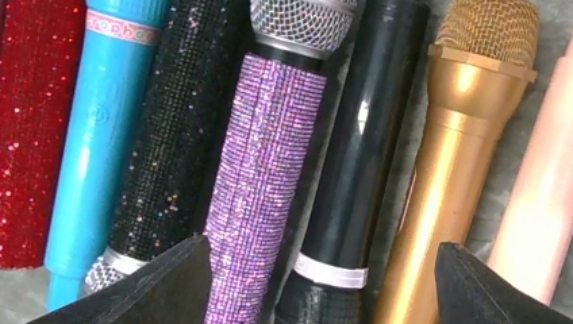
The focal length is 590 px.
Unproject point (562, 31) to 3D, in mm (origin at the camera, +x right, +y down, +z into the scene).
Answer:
(136, -64, 277)

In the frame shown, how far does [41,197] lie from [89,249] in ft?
0.124

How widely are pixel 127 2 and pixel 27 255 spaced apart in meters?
0.147

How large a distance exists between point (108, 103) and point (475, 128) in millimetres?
181

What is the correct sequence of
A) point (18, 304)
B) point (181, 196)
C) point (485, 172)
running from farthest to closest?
point (18, 304), point (181, 196), point (485, 172)

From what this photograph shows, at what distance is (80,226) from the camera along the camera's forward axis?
319 mm

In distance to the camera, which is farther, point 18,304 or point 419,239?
point 18,304

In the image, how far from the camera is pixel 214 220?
29.4 centimetres

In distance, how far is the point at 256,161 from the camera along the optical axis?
282 mm

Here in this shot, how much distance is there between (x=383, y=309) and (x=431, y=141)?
8.7cm

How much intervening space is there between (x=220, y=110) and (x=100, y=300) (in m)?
0.200

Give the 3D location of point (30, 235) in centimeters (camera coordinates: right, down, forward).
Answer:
(-13.6, 4.0, 32.7)

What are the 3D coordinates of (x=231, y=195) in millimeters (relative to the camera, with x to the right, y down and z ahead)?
(-26, 16, 287)

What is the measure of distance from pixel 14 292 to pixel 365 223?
226mm

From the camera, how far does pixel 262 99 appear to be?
276mm

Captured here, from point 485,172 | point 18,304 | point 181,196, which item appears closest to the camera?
point 485,172

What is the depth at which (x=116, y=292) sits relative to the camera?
10.9 cm

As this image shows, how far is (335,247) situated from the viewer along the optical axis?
0.914ft

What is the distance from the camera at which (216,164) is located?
0.311 metres

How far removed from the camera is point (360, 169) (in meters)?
0.277

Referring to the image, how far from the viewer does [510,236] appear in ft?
0.871

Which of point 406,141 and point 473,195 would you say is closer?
point 473,195

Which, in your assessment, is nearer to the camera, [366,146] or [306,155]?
[366,146]
